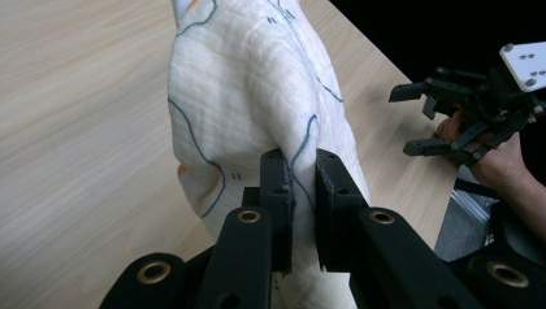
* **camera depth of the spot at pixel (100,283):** 0.197 m
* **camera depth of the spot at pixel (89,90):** 0.241 m
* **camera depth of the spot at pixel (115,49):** 0.264 m
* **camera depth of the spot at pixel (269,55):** 0.089 m
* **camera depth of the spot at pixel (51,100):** 0.226 m
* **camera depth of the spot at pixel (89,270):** 0.197 m
